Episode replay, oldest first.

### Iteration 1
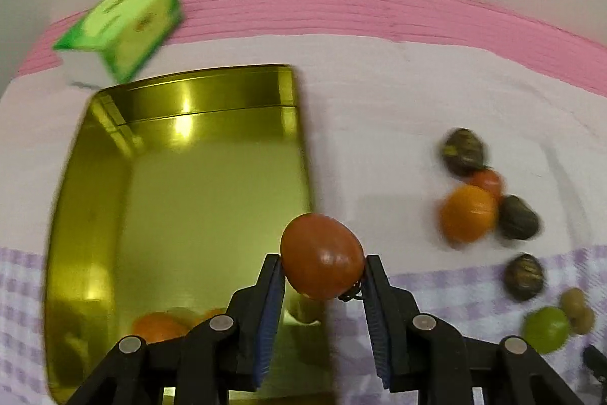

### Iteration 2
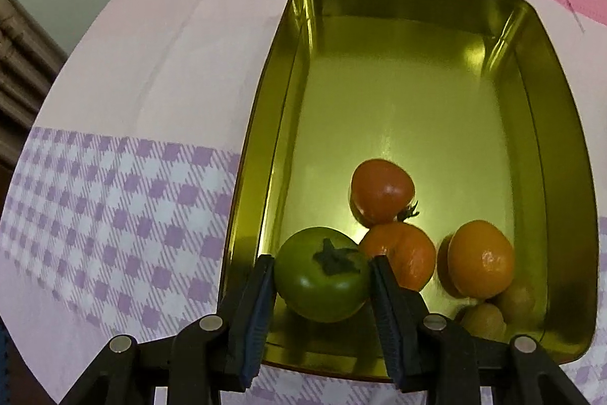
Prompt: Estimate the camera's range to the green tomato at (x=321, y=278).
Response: 9.9 cm.

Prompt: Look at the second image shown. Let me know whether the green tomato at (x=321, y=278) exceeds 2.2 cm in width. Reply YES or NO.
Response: YES.

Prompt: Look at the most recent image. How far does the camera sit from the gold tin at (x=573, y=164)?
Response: 13.4 cm.

